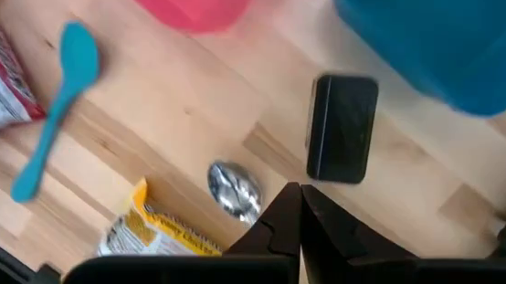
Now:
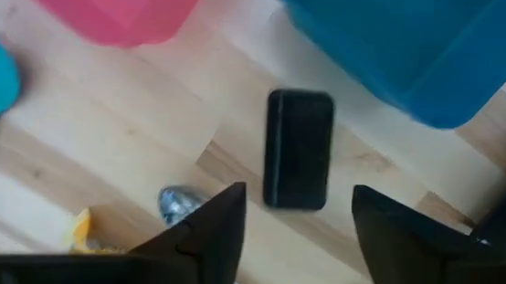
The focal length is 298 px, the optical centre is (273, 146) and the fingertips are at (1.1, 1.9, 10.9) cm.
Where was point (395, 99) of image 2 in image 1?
[436, 88]
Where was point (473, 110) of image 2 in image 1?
out of view
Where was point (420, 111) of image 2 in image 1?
[458, 98]
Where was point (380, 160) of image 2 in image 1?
[415, 149]
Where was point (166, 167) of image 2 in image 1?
[215, 145]
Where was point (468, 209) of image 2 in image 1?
[503, 203]
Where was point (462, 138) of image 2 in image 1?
[495, 129]
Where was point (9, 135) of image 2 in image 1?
[87, 110]
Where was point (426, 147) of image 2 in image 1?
[462, 139]
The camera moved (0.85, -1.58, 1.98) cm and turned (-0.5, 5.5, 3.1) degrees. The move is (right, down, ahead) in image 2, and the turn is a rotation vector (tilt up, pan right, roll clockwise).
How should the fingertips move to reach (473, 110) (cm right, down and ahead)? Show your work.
Same point in image 1: out of view, so can't triangulate
Depth ≈ 14.8 cm
Right of the camera ≈ 10.1 cm
Down from the camera ≈ -1.8 cm
Offset = (right, down, depth) - fingertips = (10.1, -1.8, 14.8) - (1.1, 1.9, 10.9) = (9.0, -3.7, 3.9) cm
Between the fingers? no
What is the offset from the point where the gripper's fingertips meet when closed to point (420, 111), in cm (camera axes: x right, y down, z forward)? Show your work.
Same point in image 1: (458, 98)
Lens distortion: small
Corrected for the turn = (458, 98) rotated by (0.5, -5.5, -3.1) degrees = (418, 89)
Disparity in y = 89 - 111 = -22 px
Pixels from centre = 89 - 146 = -57 px
Depth = (focal length × move down - pixels from centre × move ahead) / disparity = (298 × (-1.58) - (-57) × 1.98) / (-22) = (-470.84 - (-112.86)) / (-22) = -357.98 / (-22) = 16.3 cm
Right of the camera = (x - centre x) × depth / focal length = (420 - 273) × 16.3 / 298 = 8.0 cm
Down from the camera = (y - centre y) × depth / focal length = (111 - 146) × 16.3 / 298 = -1.9 cm
Offset = (right, down, depth) - fingertips = (8.0, -1.9, 16.3) - (1.1, 1.9, 10.9) = (6.9, -3.8, 5.4) cm
Between the fingers? no
